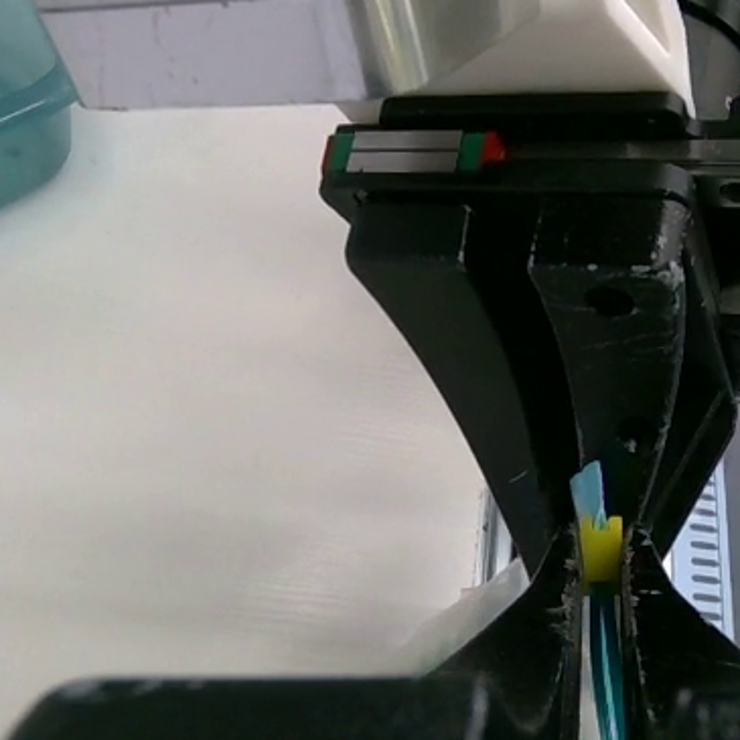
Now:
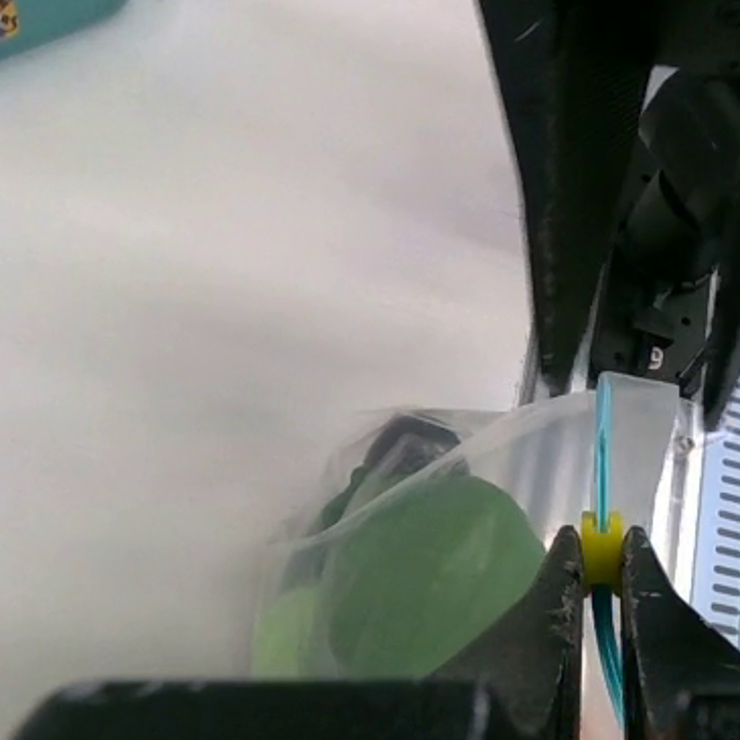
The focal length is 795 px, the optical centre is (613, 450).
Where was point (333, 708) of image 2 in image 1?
on the gripper
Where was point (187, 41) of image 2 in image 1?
[124, 197]
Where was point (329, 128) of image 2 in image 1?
[271, 264]
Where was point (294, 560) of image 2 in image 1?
hidden
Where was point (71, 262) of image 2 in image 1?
[25, 430]
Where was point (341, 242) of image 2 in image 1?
[293, 375]
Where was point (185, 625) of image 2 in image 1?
out of view
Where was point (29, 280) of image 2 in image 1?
out of view
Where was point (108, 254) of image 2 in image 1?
[62, 417]
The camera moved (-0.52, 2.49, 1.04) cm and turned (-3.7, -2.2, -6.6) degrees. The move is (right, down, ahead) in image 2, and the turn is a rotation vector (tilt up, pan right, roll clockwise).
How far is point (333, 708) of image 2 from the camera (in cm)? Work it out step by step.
Same point in image 1: it moves with the camera, so can't triangulate
Depth by eye ≈ 3.5 cm
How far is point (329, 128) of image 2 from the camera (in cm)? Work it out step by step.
Same point in image 1: (271, 264)
Lens distortion: small
Without the rotation = (271, 264) rotated by (3.7, 2.2, 6.6) degrees = (327, 176)
Parallax in y = 176 - 128 = 48 px
Pixels from centre = 176 - 450 = -274 px
Depth = (focal length · move down - pixels from centre · move ahead) / parallax = (795 · 2.49 - (-274) · 1.04) / 48 = (1979.55 - (-284.96)) / 48 = 2264.51 / 48 = 47.2 cm
